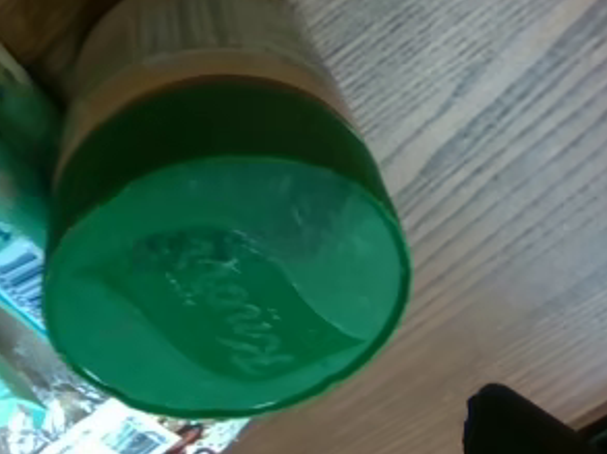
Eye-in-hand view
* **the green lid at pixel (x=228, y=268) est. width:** 2.3 in
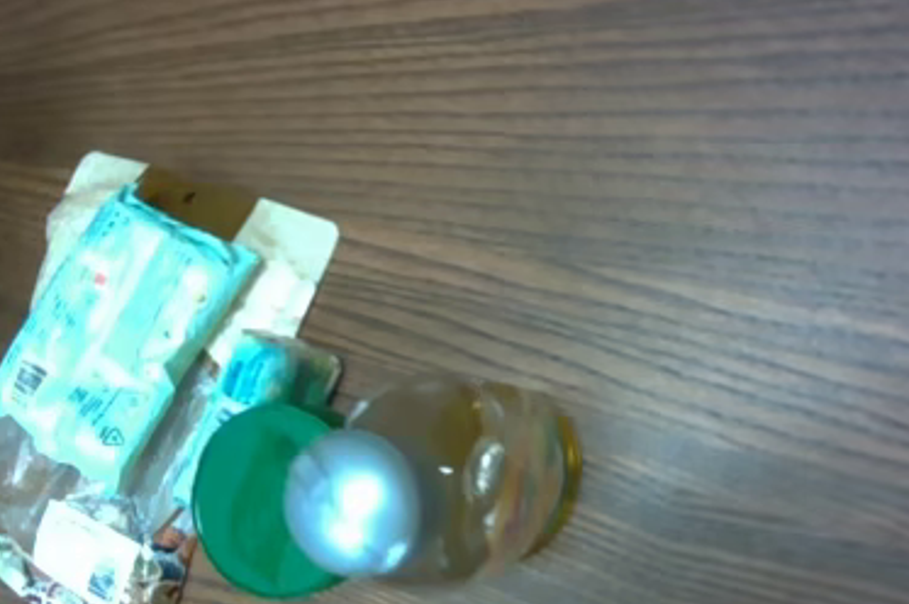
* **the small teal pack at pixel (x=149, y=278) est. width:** 2.9 in
